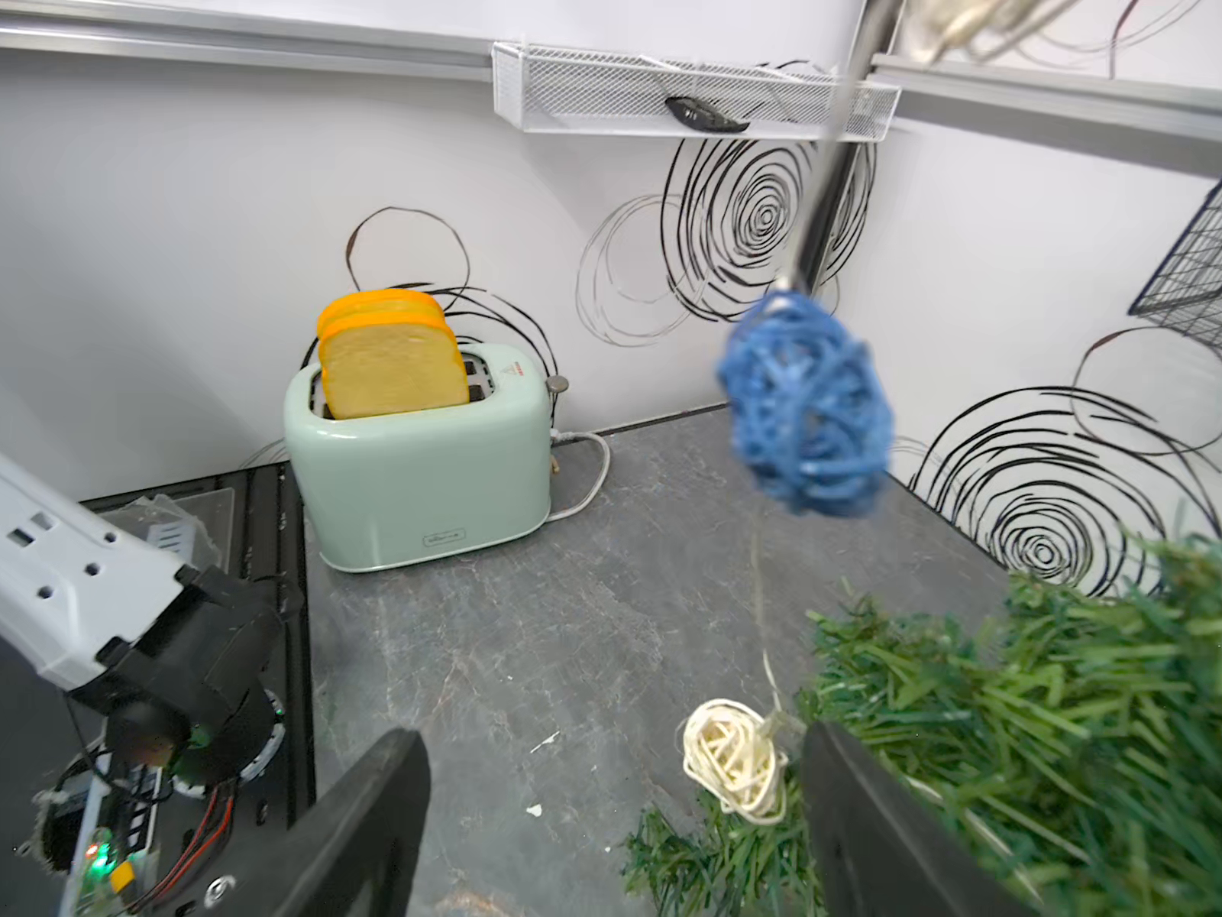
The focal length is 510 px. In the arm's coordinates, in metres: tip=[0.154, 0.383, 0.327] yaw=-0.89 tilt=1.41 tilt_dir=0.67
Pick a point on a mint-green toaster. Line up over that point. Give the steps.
Mint-green toaster: at (419, 476)
Spot straight below the gripper: below the image
Gap right in the image ~ -0.156 m
Gap up in the image ~ 0.300 m
Image right, in the arm's axes = (cos(yaw), sin(yaw)) = (cos(-0.89), sin(-0.89)) = (0.629, -0.777)
Image up, in the arm's axes = (-sin(yaw), cos(yaw)) = (0.777, 0.629)
Move = gap right * image right + gap up * image up = -0.156 * (0.629, -0.777) + 0.300 * (0.777, 0.629) = (0.135, 0.310) m
Goal = tip + move = (0.154, 0.383) + (0.135, 0.310) = (0.289, 0.693) m
Length of the move = sqrt(0.135**2 + 0.310**2) = 0.338 m
Already lined up (within 0.02 m)? 0.338 >= 0.02, so no
